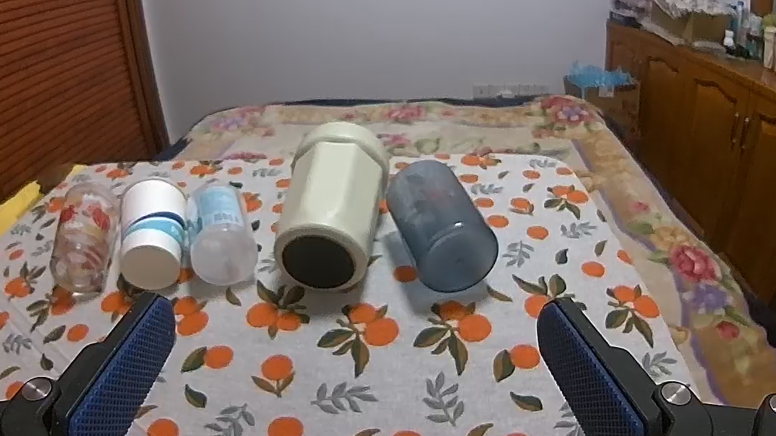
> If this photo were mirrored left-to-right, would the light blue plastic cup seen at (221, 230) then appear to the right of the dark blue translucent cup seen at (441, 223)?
yes
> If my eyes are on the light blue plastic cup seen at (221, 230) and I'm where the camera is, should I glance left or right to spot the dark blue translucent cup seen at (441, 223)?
right
